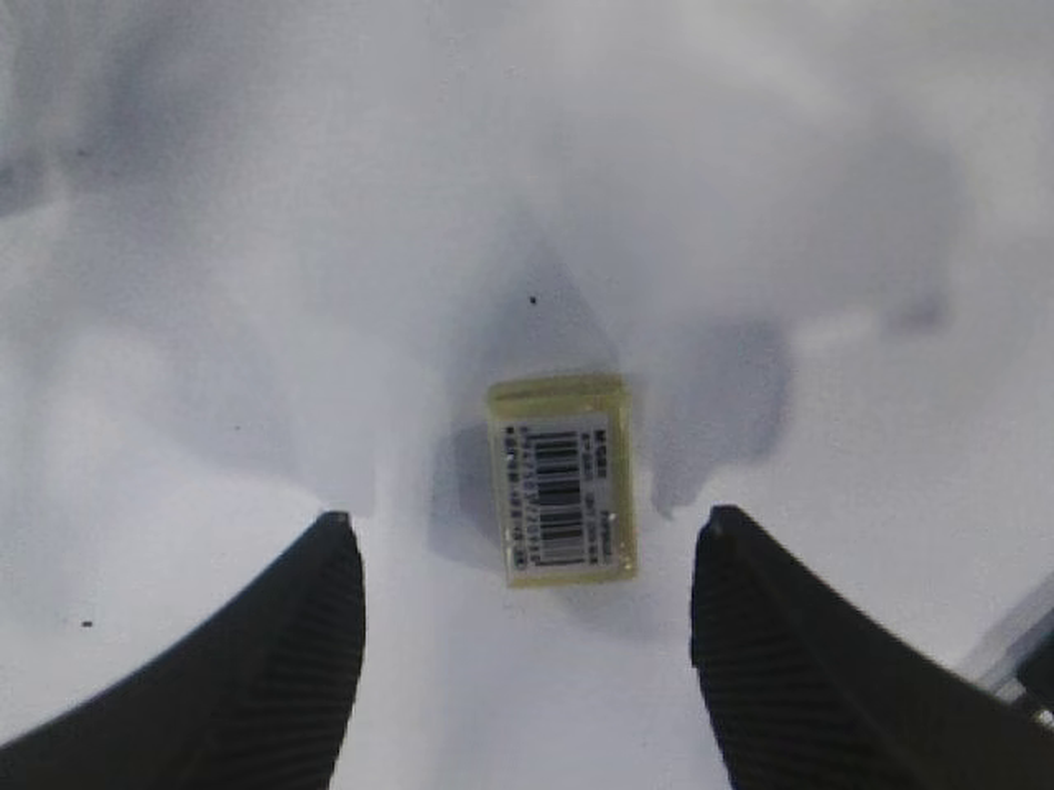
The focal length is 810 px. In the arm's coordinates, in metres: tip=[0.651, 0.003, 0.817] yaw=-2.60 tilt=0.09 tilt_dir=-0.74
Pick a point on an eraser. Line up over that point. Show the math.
Eraser: at (560, 476)
Spot straight below the gripper: (522, 510)
Error right in the image ≈ 0.006 m
Error up in the image ≈ 0.006 m
Image right, in the arm's axes = (cos(yaw), sin(yaw)) = (cos(-2.60), sin(-2.60)) = (-0.857, -0.516)
Image up, in the arm's axes = (-sin(yaw), cos(yaw)) = (0.516, -0.857)
Move = error right · image right + error up · image up = 0.006 · (-0.857, -0.516) + 0.006 · (0.516, -0.857) = (-0.002, -0.008) m
Target = tip + move = (0.651, 0.003) + (-0.002, -0.008) = (0.649, -0.005) m
Distance to move = √((-0.002)² + (-0.008)²) = 0.008 m
Lined up before the move (within 0.02 m)? 0.008 < 0.02, so yes
